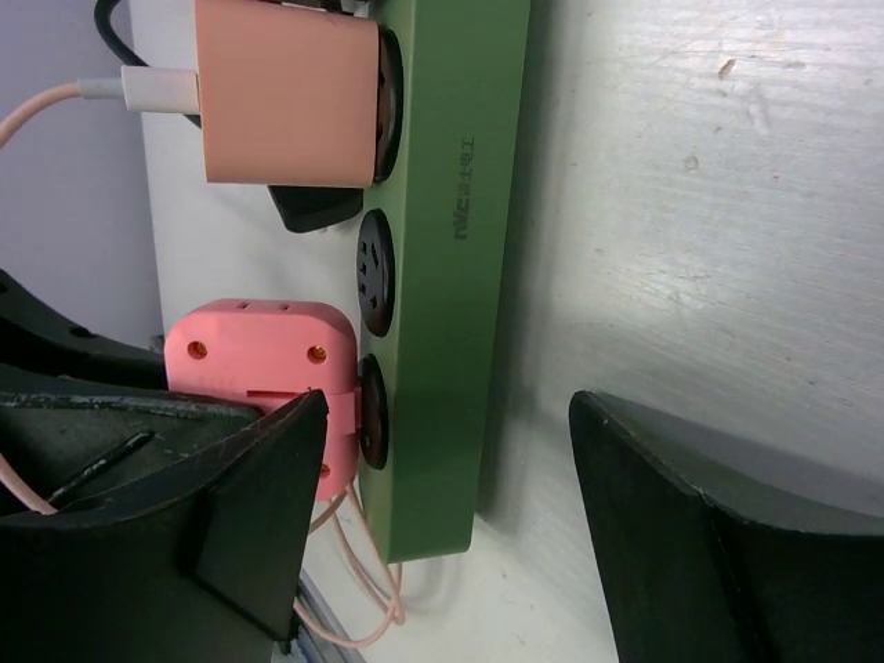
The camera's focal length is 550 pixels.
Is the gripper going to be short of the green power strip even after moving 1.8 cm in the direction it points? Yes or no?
Yes
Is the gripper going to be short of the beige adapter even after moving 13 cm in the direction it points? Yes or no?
No
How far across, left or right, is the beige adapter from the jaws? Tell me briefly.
Approximately 4.1 cm to the left.
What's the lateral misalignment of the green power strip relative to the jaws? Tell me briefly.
Should be 0.1 cm to the left.
